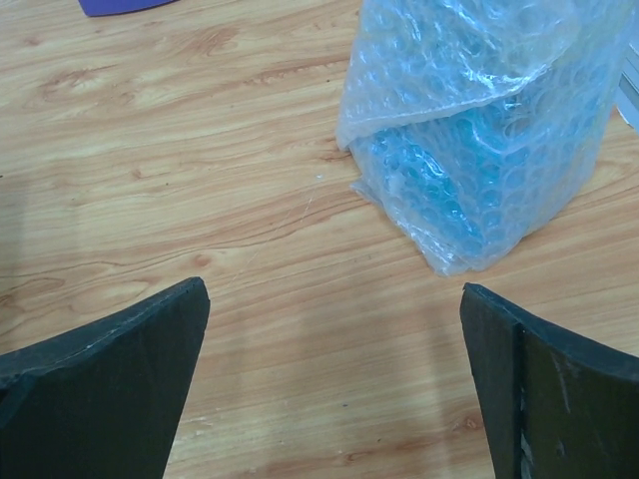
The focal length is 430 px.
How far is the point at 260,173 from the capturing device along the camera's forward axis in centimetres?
26.6

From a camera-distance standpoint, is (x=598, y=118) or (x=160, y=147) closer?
(x=598, y=118)

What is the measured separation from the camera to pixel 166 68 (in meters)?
0.33

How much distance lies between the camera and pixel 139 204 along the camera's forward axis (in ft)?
0.88

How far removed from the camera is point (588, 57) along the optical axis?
0.14 meters

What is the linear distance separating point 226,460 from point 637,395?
0.18m

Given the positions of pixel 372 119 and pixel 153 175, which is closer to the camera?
pixel 372 119

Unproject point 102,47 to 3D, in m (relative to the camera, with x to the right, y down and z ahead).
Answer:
(-0.174, -0.155, 0.354)

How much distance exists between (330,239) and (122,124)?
0.585 ft

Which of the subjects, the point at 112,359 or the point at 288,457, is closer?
the point at 112,359

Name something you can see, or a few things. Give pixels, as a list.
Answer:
- clear bubble-wrap bag (480, 130)

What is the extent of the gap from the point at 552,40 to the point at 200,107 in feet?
0.77

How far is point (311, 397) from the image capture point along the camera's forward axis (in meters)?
0.20

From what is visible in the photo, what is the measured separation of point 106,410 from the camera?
0.302ft

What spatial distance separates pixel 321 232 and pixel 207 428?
4.41 inches

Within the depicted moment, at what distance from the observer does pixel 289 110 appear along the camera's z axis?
0.29m

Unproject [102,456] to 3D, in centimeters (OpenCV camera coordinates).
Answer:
(-4.4, 4.5, 9.1)

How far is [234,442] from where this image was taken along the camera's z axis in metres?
0.19
